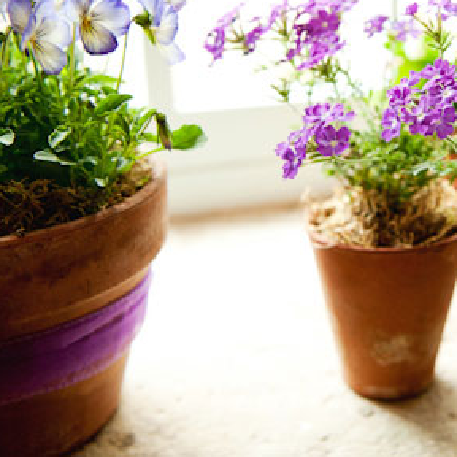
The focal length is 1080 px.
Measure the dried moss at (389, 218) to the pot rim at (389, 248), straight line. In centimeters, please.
Approximately 2.2 centimeters
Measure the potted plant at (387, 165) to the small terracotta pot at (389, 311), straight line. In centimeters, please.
Approximately 7.4 centimeters
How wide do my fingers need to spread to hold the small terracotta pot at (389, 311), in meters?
Approximately 0.076 meters
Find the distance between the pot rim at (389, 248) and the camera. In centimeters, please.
Approximately 52.8 centimeters
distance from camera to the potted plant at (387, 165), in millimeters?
Approximately 535 millimeters
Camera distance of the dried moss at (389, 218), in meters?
Approximately 0.546 meters
